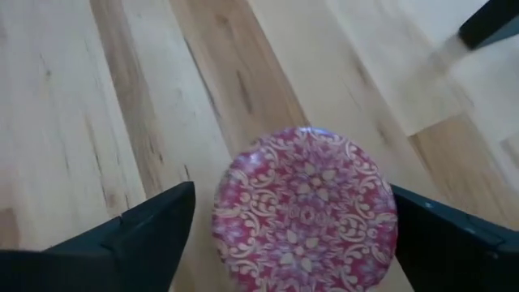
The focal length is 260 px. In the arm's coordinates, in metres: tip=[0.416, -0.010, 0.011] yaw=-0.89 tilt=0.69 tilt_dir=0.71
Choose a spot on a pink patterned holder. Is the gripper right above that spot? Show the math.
Pink patterned holder: pixel (306, 206)
Where the gripper would land: (289, 191)
Gap right in the image ≈ 0.003 m
Gap up in the image ≈ -0.009 m
Image right, in the arm's axes = (cos(yaw), sin(yaw)) = (cos(-0.89), sin(-0.89)) = (0.629, -0.777)
Image up, in the arm's axes = (-sin(yaw), cos(yaw)) = (0.777, 0.629)
Move = gap right · image right + gap up · image up = 0.003 · (0.629, -0.777) + (-0.009) · (0.777, 0.629) = (-0.005, -0.008) m
Goal = tip + move = (0.416, -0.010) + (-0.005, -0.008) = (0.411, -0.018) m
Distance to move = √((-0.005)² + (-0.008)²) = 0.009 m
Lined up (within 0.02 m)? 0.009 < 0.02, so yes
